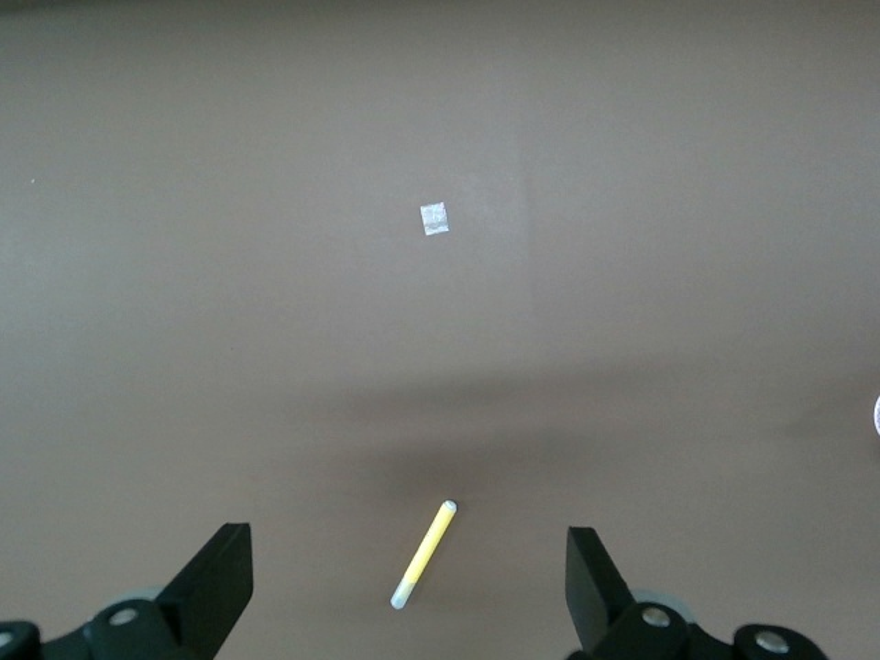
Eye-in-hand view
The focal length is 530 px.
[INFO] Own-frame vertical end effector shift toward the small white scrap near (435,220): Up.
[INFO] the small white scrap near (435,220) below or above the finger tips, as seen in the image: Above.
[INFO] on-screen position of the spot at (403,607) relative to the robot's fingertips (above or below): Below.
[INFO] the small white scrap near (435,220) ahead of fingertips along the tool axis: 38.6 cm.
